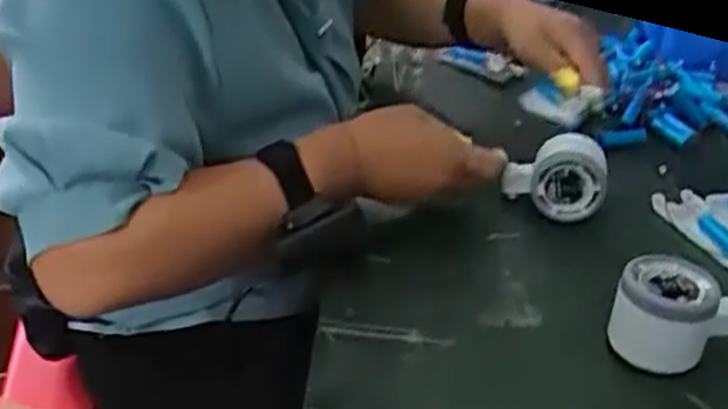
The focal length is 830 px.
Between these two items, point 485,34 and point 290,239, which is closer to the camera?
point 290,239

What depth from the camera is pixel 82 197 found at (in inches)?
22.05

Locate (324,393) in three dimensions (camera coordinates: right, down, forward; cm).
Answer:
(-2.3, 10.9, 48.2)

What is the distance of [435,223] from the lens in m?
0.750

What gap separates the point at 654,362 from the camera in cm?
54.7

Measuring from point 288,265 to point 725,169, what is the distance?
1.635ft

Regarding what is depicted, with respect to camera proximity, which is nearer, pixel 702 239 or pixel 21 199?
pixel 21 199

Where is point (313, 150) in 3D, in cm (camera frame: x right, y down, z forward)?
(-4.1, -4.4, 67.5)

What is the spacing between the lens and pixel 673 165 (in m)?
0.848

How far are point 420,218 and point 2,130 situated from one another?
0.348 m

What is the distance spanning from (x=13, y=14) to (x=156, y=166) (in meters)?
0.128

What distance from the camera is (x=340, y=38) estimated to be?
96.6 cm

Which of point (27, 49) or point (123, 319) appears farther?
point (123, 319)

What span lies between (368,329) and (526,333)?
4.59 inches

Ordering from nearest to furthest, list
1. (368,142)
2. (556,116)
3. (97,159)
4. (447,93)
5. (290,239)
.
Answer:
(97,159) < (290,239) < (368,142) < (556,116) < (447,93)

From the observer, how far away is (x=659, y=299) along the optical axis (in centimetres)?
53.9

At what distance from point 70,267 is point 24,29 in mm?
161

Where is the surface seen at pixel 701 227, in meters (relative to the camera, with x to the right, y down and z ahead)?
(0.297, 0.021, 0.731)

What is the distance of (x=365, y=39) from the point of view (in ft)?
4.252

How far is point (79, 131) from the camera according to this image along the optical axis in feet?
1.788

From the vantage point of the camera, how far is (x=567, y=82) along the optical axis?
2.776 ft

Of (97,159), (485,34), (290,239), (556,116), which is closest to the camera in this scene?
(97,159)

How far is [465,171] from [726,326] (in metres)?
0.252
